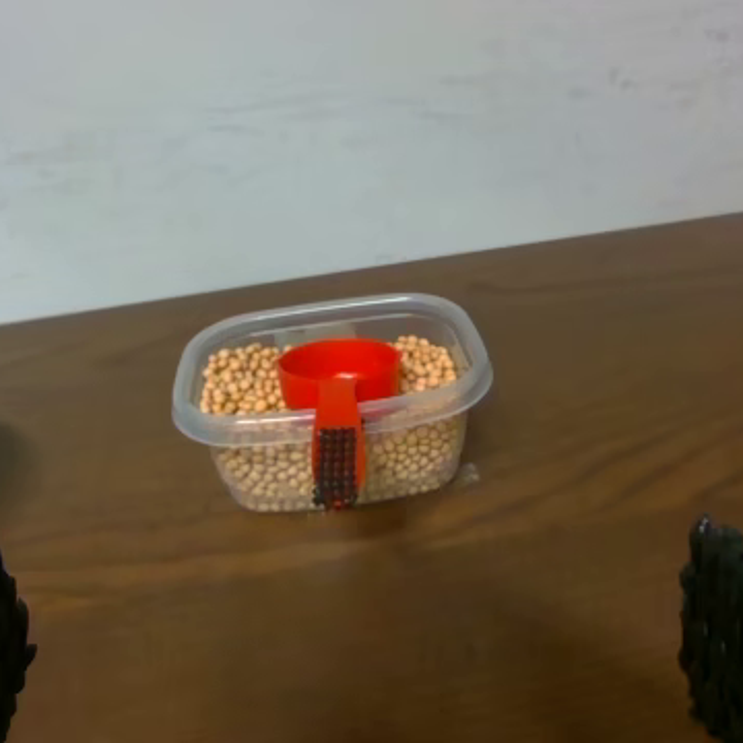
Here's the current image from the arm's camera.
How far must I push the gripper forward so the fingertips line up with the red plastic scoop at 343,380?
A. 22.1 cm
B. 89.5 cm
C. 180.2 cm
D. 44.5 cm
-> A
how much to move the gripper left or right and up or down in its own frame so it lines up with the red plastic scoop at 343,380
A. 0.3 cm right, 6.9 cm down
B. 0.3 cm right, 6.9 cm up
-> A
